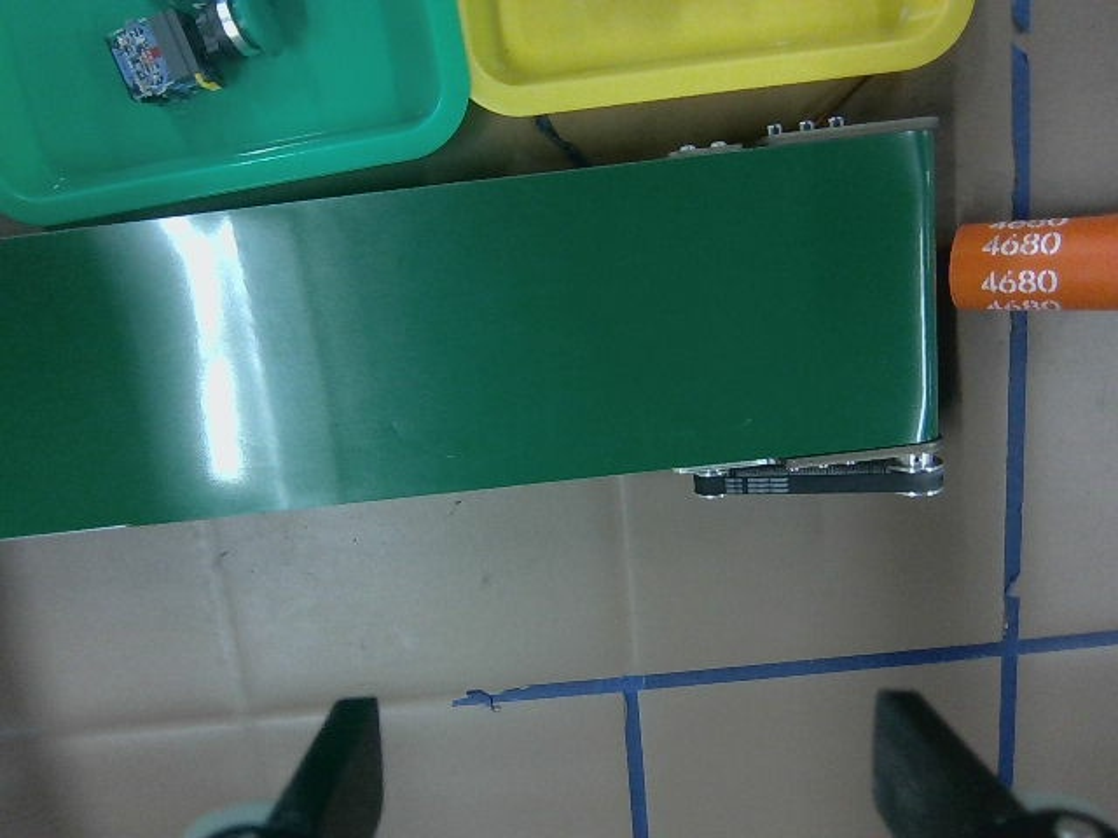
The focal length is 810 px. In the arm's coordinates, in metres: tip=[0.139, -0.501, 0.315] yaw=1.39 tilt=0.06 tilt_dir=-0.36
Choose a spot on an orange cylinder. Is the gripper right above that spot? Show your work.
Orange cylinder: at (1042, 262)
Where the gripper would land: (594, 460)
Offset right in the image ≈ 0.221 m
Offset up in the image ≈ 0.092 m
Image right, in the arm's axes = (cos(yaw), sin(yaw)) = (cos(1.39), sin(1.39)) = (0.180, 0.984)
Image up, in the arm's axes = (-sin(yaw), cos(yaw)) = (-0.984, 0.180)
Move = offset right × image right + offset up × image up = 0.221 × (0.180, 0.984) + 0.092 × (-0.984, 0.180) = (-0.051, 0.234) m
Goal = tip + move = (0.139, -0.501) + (-0.051, 0.234) = (0.088, -0.267) m
Distance to move = √((-0.051)² + 0.234²) = 0.239 m
Lined up (within 0.02 m)? 0.239 ≥ 0.02, so no
